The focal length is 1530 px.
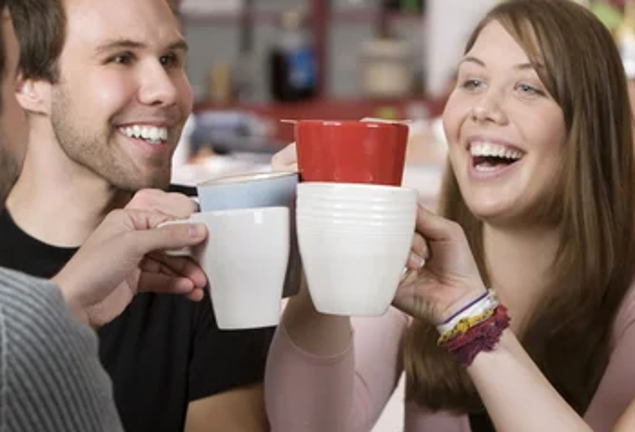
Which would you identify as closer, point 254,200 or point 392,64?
point 254,200

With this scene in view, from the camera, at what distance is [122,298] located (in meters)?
1.35

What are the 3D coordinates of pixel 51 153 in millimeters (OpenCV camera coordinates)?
(-336, -79, 1947)

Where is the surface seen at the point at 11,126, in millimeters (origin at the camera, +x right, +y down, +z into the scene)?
(-216, -63, 1089)

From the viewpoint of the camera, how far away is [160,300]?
6.09 feet

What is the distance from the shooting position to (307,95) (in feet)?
25.5

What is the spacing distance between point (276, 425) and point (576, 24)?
0.61 metres

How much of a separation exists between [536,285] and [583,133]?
204mm

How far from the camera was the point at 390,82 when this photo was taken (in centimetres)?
757

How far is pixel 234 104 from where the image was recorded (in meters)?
7.79

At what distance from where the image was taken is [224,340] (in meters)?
1.83

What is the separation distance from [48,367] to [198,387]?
0.87 metres

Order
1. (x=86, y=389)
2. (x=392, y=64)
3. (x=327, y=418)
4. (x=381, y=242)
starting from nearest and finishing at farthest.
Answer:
(x=86, y=389), (x=381, y=242), (x=327, y=418), (x=392, y=64)

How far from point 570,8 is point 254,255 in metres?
0.80

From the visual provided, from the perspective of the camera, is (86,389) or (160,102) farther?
(160,102)

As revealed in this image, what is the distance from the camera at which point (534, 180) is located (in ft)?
6.07

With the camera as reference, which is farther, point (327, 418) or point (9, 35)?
point (327, 418)

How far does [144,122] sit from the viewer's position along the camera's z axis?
1899 millimetres

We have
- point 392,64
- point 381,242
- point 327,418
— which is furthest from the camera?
point 392,64

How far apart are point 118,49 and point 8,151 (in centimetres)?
83

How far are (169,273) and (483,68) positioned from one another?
645 mm

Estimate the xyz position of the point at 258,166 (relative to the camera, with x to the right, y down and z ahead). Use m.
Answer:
(-0.20, -0.17, 5.17)

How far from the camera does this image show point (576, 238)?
187 centimetres
